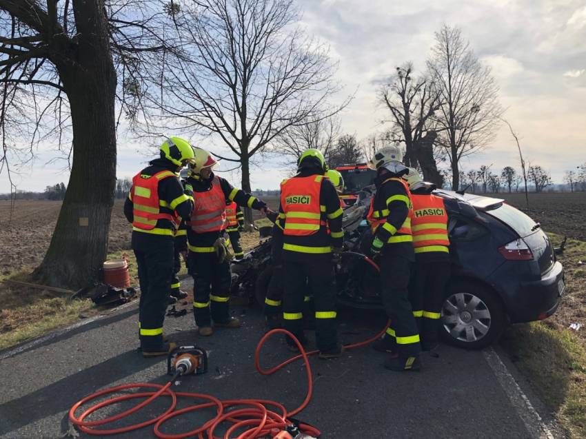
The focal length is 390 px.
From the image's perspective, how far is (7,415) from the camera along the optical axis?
3.06 m

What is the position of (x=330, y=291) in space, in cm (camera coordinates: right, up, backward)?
(38, -73, -388)

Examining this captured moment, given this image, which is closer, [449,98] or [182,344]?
[182,344]

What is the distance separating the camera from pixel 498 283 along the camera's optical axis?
12.4 feet

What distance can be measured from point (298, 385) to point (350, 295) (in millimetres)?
1434

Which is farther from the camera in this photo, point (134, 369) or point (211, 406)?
point (134, 369)

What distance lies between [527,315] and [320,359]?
6.72 ft

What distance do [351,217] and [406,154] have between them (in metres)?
23.5

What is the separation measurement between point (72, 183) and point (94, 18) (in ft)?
9.78

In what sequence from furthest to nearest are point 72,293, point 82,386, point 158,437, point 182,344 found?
point 72,293, point 182,344, point 82,386, point 158,437

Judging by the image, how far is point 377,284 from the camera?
4434mm

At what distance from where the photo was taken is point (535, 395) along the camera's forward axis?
3133 mm

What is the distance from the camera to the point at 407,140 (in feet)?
91.4

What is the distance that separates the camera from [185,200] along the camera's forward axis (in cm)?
400

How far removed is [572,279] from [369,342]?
402cm

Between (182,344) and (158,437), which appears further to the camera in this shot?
(182,344)

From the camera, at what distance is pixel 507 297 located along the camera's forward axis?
375 cm

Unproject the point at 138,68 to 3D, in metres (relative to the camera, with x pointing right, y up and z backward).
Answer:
(-3.06, 3.00, -7.66)

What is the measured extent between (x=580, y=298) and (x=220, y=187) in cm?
503

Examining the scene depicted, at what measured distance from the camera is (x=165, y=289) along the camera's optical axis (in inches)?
161

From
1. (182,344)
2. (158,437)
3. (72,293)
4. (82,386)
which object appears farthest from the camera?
(72,293)

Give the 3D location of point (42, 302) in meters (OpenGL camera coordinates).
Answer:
(-3.99, -1.33, -6.15)

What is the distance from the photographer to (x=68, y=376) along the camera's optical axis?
3697mm
